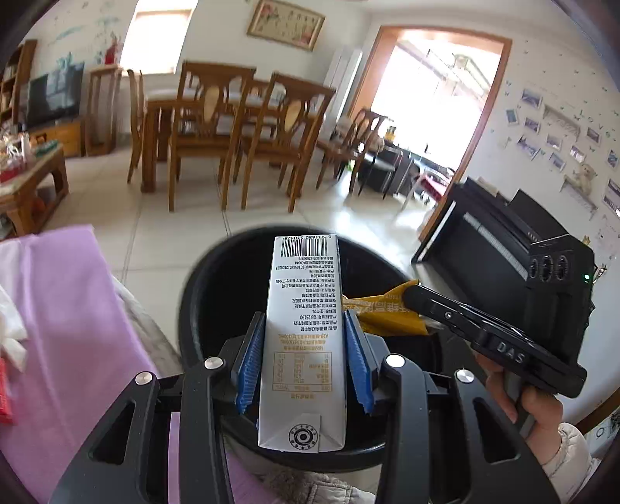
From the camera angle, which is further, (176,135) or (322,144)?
(322,144)

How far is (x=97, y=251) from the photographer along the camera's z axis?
0.598ft

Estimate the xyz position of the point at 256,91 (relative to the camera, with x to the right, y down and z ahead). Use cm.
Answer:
(-65.6, -230.7, 266.1)

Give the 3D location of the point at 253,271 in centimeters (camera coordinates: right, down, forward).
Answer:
(-6.2, 1.5, 29.0)

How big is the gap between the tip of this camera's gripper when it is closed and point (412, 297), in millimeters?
98

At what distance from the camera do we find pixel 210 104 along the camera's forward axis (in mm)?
1156

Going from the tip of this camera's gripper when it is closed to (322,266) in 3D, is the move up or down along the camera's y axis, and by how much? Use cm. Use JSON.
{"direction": "up", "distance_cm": 3.1}

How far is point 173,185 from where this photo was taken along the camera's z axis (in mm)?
1462

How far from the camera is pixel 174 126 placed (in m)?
1.16

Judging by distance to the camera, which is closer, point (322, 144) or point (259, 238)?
point (259, 238)

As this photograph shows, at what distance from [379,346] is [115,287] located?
21.4cm

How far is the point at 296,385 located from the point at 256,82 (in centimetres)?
341.9

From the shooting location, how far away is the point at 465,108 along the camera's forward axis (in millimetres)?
3083

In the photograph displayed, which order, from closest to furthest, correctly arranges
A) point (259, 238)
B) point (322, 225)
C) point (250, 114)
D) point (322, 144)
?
1. point (259, 238)
2. point (250, 114)
3. point (322, 225)
4. point (322, 144)

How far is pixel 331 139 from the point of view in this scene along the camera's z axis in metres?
3.08

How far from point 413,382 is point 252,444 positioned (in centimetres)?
11.1

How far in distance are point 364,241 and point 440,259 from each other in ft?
2.39

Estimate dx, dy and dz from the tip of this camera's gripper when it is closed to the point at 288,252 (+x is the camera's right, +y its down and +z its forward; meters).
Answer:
(-0.008, -0.039, 0.004)

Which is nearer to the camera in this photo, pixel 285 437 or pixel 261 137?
pixel 285 437

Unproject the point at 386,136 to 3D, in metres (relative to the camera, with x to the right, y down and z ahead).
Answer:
(1.156, -1.723, 2.905)

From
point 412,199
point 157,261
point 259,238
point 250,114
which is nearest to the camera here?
point 259,238

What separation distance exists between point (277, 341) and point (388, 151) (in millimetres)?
3184

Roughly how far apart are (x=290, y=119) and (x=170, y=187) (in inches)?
37.82

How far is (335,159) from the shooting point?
3.02 metres

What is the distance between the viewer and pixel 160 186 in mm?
1726

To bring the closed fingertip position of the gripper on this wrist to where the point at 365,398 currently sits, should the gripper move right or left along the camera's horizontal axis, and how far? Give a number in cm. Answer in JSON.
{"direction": "right", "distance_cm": 2.2}

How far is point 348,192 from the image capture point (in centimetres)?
281.6
